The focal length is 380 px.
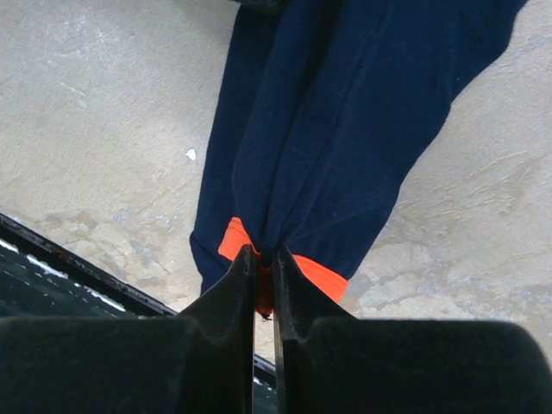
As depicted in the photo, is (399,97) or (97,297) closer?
(399,97)

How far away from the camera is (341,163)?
0.567 feet

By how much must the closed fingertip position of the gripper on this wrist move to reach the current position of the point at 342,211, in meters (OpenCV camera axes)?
(0.036, -0.015, 0.031)

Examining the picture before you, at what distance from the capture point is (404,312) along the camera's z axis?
242 millimetres

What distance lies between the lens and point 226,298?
90mm

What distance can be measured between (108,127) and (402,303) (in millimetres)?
199

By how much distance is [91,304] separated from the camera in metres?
0.234

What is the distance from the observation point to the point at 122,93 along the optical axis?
0.581 feet

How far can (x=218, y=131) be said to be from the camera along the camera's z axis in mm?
179

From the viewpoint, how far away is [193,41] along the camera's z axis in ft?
0.546

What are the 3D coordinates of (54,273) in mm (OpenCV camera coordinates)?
(-135, 41, 224)

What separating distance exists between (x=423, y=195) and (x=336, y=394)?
18.8 cm

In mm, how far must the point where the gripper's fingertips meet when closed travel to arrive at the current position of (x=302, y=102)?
63

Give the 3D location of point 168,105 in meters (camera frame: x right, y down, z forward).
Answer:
(-0.052, -0.049, 0.180)

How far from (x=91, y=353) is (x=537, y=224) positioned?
9.52 inches

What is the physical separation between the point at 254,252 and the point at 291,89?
6.8 centimetres

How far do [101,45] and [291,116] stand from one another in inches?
3.68

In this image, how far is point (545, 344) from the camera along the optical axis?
255 mm

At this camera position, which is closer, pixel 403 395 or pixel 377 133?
pixel 403 395

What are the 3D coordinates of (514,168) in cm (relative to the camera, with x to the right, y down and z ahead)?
(12.3, -2.0, 19.5)

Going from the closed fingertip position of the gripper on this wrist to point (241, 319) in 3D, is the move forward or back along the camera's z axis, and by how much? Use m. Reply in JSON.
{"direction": "back", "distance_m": 0.073}

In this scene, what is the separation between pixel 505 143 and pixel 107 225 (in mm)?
217

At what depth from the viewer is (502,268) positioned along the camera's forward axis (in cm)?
22.5

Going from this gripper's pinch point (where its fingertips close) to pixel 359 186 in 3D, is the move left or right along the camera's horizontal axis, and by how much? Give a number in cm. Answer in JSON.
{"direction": "right", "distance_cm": 4.4}

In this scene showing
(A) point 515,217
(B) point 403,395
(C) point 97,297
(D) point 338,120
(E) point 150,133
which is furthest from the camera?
(C) point 97,297

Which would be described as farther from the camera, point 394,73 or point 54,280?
point 54,280

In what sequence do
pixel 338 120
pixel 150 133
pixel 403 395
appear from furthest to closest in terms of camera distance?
pixel 150 133 → pixel 338 120 → pixel 403 395
